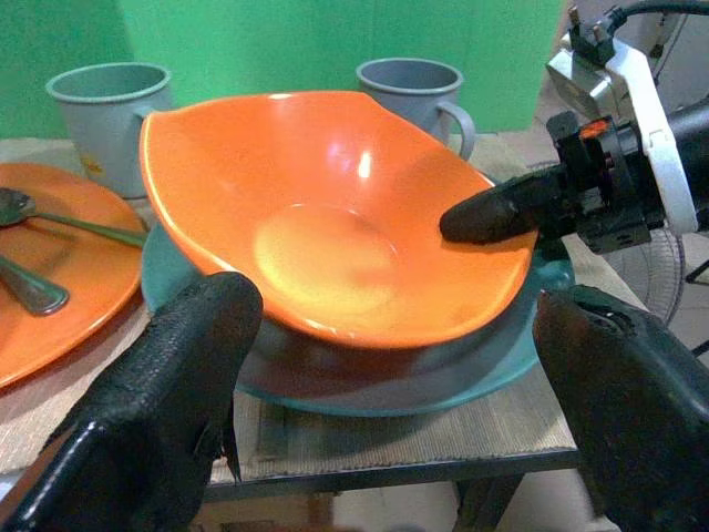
Any bowl in view? Answer: yes
